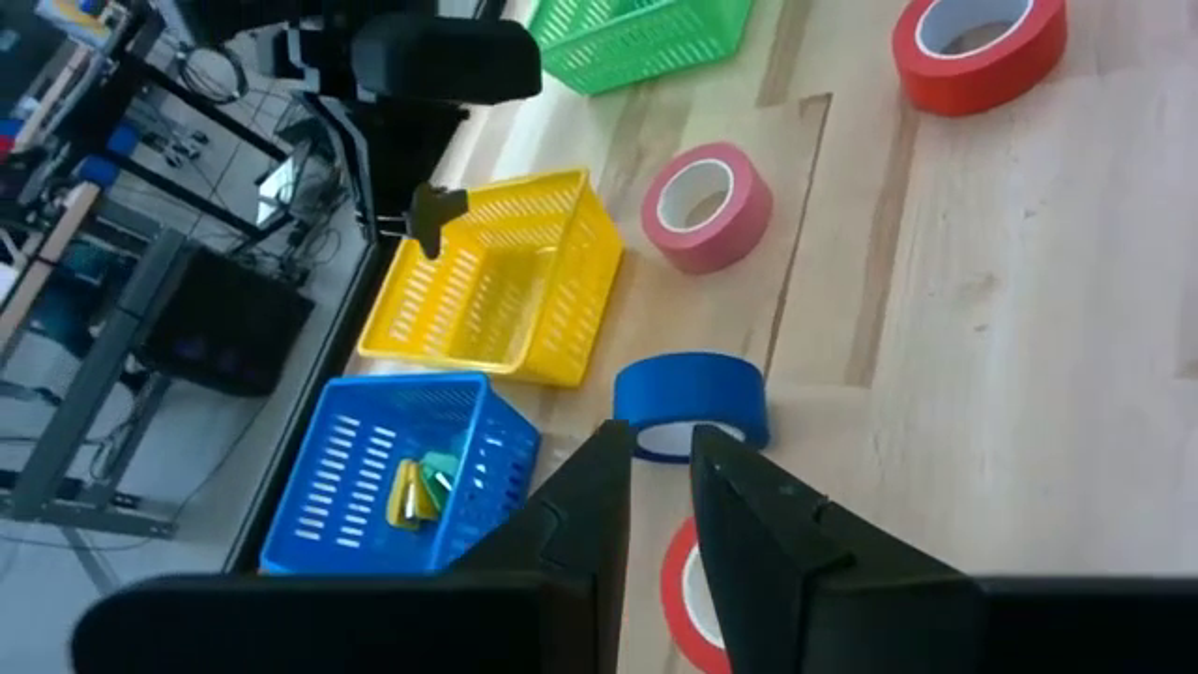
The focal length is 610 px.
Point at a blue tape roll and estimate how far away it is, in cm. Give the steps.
Position in the image: (680, 390)
Edges: (614, 415), (763, 400)
Apparent size = √((763 − 614)² + (415 − 400)²) = 150 px
Actual size ≈ 5.6 cm
Distance from the camera = focal length × actual size / apparent size = 610 × 5.6 / 150 = 22.8 cm
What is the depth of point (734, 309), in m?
0.29
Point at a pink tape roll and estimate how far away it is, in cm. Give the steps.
Position in the image: (701, 231)
Edges: (663, 253), (752, 164)
Apparent size = √((752 − 663)² + (253 − 164)²) = 126 px
Actual size ≈ 5.9 cm
Distance from the camera = focal length × actual size / apparent size = 610 × 5.9 / 126 = 28.6 cm
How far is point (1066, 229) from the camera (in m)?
0.22
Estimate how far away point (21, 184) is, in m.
2.48
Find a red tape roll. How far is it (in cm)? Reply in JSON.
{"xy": [955, 83], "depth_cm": 24.3}
